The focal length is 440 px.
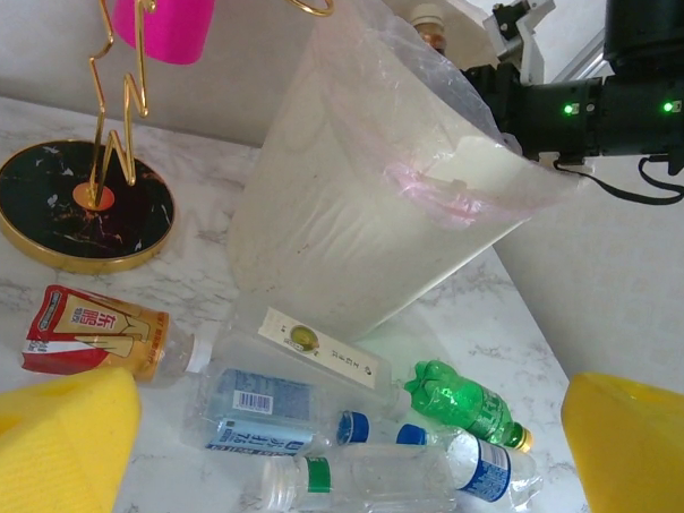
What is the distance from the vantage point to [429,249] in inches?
14.04

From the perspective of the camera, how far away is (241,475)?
1.213ft

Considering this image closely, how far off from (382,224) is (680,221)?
1.804 feet

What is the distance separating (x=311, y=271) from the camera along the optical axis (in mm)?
401

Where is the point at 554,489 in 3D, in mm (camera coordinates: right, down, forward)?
(263, 289, 542)

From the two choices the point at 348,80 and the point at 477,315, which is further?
the point at 477,315

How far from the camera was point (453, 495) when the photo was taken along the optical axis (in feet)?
1.28

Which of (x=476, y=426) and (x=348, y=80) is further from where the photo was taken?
(x=476, y=426)

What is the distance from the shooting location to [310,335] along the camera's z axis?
0.42 metres

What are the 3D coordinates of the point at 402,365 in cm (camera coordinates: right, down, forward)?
(7.3, 13.1, 53.5)

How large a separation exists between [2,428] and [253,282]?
0.38 metres

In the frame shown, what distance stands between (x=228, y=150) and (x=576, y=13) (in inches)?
21.84

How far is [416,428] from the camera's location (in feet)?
1.47

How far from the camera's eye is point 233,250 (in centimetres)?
47.8

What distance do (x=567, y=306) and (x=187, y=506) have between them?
675mm

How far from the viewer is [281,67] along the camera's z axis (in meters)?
0.57

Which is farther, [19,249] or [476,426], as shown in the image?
[476,426]
